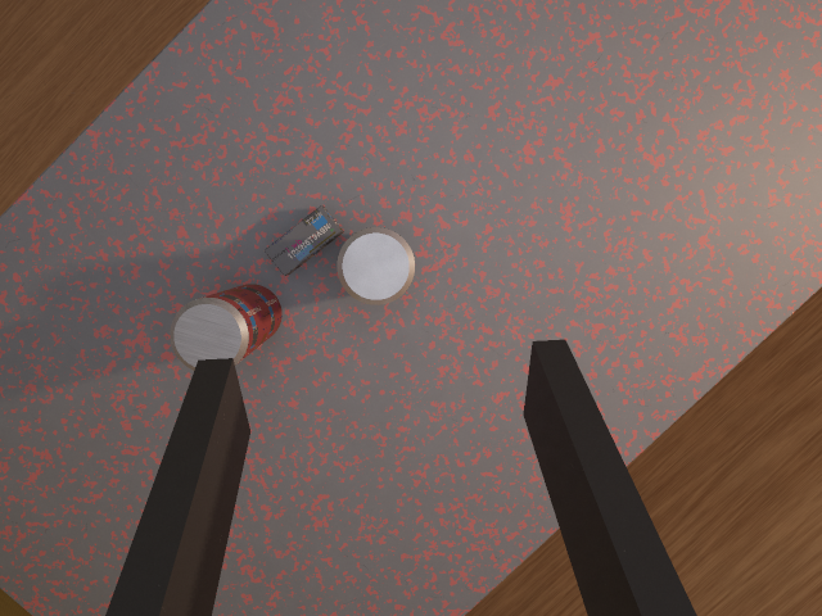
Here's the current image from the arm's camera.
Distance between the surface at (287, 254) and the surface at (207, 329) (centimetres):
12 cm
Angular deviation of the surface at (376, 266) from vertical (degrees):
90°
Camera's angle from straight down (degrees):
7°
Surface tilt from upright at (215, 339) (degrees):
90°
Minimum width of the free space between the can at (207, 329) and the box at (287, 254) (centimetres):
2 cm
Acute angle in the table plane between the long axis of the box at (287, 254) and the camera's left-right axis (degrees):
38°
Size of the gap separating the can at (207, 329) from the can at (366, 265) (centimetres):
7 cm
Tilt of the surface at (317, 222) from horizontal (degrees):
0°
